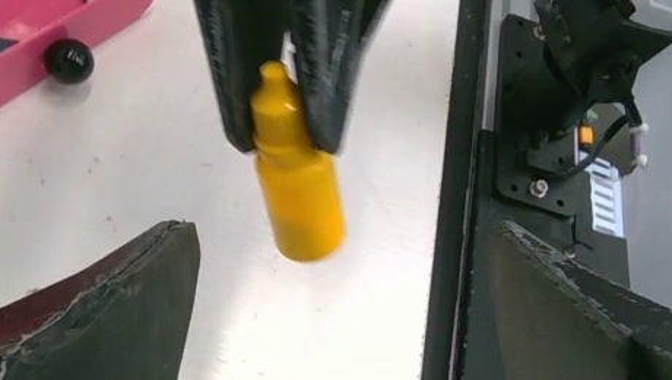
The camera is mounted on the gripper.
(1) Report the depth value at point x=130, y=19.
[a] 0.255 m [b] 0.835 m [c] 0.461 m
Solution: [c]
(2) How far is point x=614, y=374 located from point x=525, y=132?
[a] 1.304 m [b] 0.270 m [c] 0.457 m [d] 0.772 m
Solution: [c]
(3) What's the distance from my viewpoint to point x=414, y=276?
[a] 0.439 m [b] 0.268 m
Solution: [a]
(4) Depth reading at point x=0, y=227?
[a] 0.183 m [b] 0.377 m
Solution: [b]
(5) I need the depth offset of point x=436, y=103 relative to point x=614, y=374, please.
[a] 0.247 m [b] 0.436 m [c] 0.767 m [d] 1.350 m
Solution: [b]
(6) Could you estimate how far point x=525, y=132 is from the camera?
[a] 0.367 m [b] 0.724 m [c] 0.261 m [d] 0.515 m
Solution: [d]
